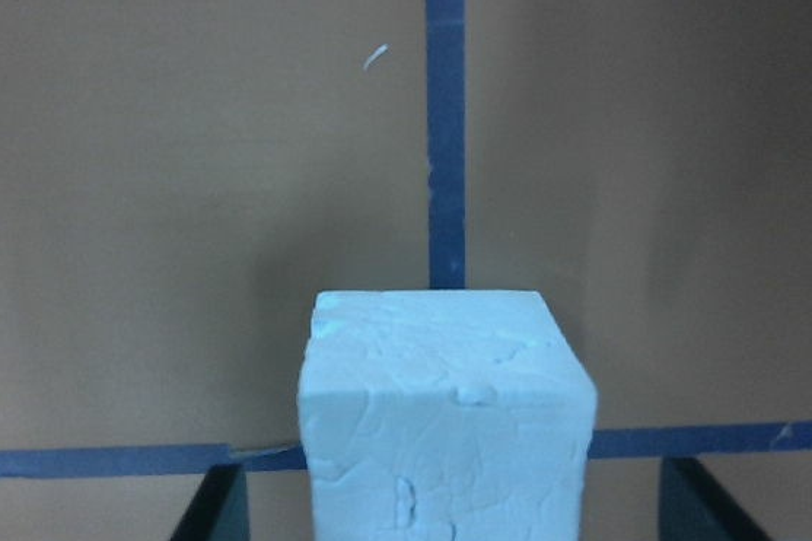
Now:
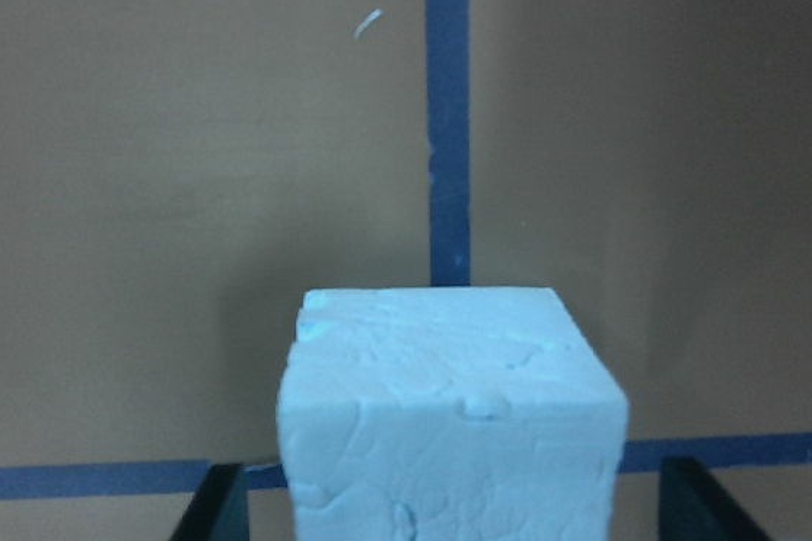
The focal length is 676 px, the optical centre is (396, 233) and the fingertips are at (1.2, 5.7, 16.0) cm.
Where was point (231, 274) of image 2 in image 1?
[252, 277]
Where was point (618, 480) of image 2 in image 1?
[593, 461]
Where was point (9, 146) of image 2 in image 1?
[54, 161]
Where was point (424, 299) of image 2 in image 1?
[424, 301]
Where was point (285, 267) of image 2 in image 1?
[300, 271]
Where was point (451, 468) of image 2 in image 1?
[446, 447]
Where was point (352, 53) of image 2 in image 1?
[361, 82]
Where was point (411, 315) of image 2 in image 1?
[412, 315]
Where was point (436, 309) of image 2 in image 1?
[434, 310]
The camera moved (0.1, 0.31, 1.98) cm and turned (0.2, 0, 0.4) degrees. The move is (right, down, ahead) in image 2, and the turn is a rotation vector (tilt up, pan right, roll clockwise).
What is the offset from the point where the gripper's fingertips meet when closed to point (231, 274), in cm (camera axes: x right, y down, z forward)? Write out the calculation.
Match in image 1: (252, 277)
Lens distortion: small
Without the rotation = (252, 277) rotated by (-0.2, 0, -0.4) degrees = (252, 280)
Parallax in x = 252 - 231 = 21 px
Pixels from centre = 252 - 396 = -144 px
Depth = (focal length * move right - pixels from centre * move ahead) / parallax = (676 * 0.1 - (-144) * 1.98) / 21 = (67.6 - (-285.12)) / 21 = 352.72 / 21 = 16.8 cm
Right of the camera = (x - centre x) * depth / focal length = (231 - 396) * 16.8 / 676 = -4.1 cm
Down from the camera = (y - centre y) * depth / focal length = (274 - 233) * 16.8 / 676 = 1.0 cm
Offset = (right, down, depth) - fingertips = (-4.1, 1.0, 16.8) - (1.2, 5.7, 16.0) = (-5.3, -4.7, 0.8) cm
Would the fingertips close on that exact spot? no
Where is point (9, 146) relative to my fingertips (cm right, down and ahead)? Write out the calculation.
Match in image 1: (54, 161)
Lens distortion: small
Without the rotation = (54, 161) rotated by (-0.2, 0, -0.4) degrees = (54, 166)
Parallax in x = 54 - 9 = 45 px
Pixels from centre = 54 - 396 = -342 px
Depth = (focal length * move right - pixels from centre * move ahead) / parallax = (676 * 0.1 - (-342) * 1.98) / 45 = (67.6 - (-677.16)) / 45 = 744.76 / 45 = 16.6 cm
Right of the camera = (x - centre x) * depth / focal length = (9 - 396) * 16.6 / 676 = -9.5 cm
Down from the camera = (y - centre y) * depth / focal length = (146 - 233) * 16.6 / 676 = -2.1 cm
Offset = (right, down, depth) - fingertips = (-9.5, -2.1, 16.6) - (1.2, 5.7, 16.0) = (-10.7, -7.8, 0.6) cm
Would the fingertips close on that exact spot? no
